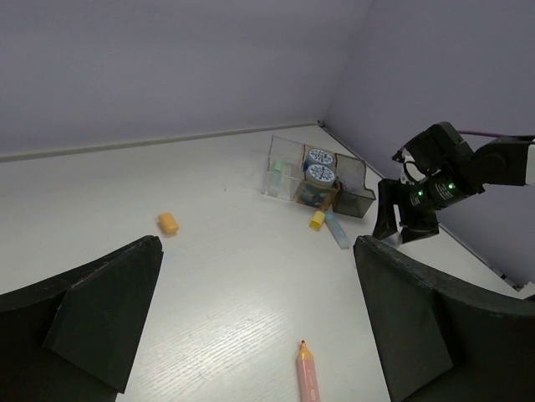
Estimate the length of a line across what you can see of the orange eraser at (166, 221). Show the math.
True span ≈ 4.3 cm
Edges: (161, 213), (173, 233)
Apparent span = √((173 − 161)² + (233 − 213)²) = 23 px
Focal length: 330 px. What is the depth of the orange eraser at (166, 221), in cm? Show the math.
Distance from the camera = focal length × true span ÷ apparent span = 330 × 4.3 ÷ 23 = 61.7 cm
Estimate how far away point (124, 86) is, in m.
0.663
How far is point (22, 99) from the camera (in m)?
0.578
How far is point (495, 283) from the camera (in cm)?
70.2
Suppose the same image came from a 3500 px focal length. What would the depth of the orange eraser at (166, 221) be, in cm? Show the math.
Distance from the camera = focal length × true span ÷ apparent span = 3500 × 4.3 ÷ 23 = 654.3 cm
